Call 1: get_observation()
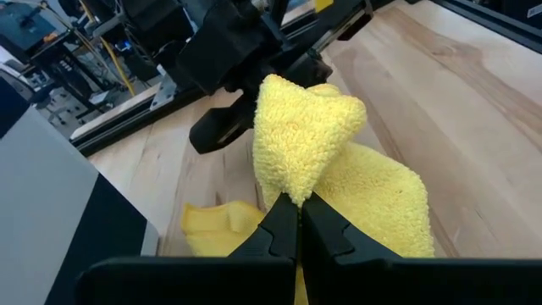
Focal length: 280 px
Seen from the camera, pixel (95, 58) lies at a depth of 335.3 cm.
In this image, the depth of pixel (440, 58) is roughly 26.9 cm.
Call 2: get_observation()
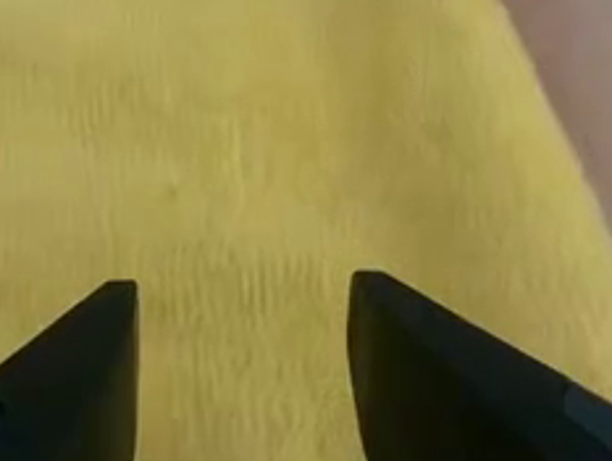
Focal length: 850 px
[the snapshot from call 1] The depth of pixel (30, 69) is 318.5 cm.
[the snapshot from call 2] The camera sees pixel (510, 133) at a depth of 15.5 cm.
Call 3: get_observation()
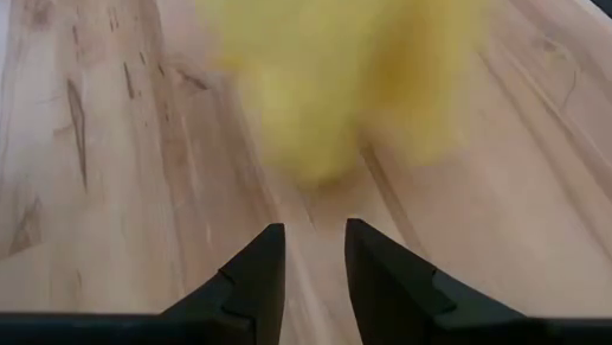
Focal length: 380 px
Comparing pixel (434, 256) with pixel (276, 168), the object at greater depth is pixel (276, 168).
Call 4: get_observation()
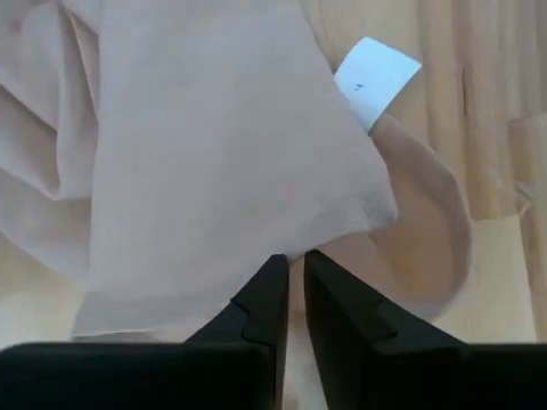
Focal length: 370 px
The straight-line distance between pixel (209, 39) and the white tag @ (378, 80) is 7.2 cm.
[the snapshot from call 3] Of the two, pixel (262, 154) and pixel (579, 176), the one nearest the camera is pixel (579, 176).
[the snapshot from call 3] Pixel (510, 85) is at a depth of 19.4 cm.
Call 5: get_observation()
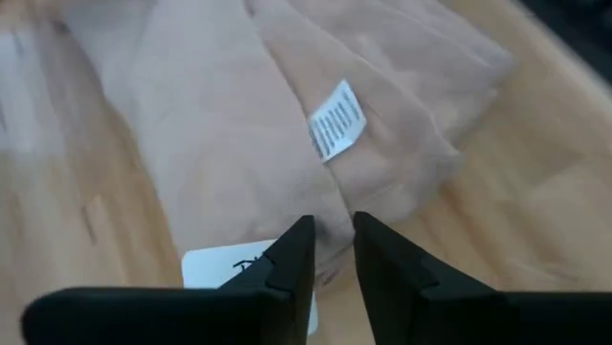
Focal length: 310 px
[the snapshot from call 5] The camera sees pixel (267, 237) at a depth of 12.3 cm.
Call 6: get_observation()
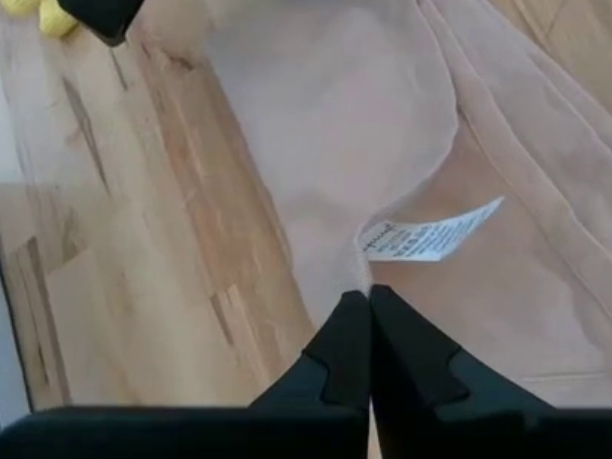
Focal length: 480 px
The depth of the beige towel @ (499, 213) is 19.4 cm.
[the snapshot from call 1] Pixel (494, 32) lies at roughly 25.9 cm from the camera.
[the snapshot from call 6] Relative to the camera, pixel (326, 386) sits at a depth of 6.3 cm.
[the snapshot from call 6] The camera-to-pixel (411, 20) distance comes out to 22.0 cm.
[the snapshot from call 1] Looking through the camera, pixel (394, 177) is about 12.0 cm away.
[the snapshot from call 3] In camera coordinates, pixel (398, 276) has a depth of 7.3 cm.
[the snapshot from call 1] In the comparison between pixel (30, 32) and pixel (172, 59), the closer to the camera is pixel (172, 59).
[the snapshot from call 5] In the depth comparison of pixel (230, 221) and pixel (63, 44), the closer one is pixel (230, 221).
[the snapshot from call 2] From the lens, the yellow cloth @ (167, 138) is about 15.9 cm away.
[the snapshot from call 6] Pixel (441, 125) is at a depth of 20.8 cm.
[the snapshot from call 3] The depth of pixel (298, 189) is 19.0 cm.
